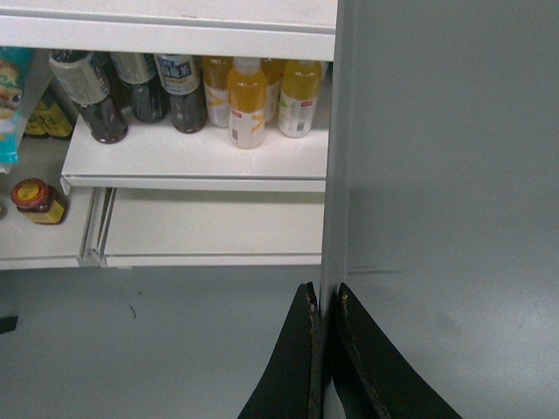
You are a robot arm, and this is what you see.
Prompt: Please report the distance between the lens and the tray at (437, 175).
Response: Approx. 11.6 centimeters

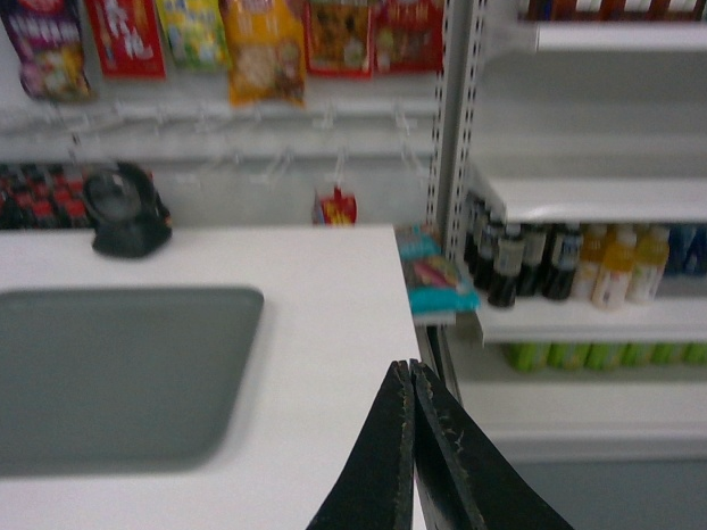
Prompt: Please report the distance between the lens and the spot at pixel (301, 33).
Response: Approx. 93.7 centimeters

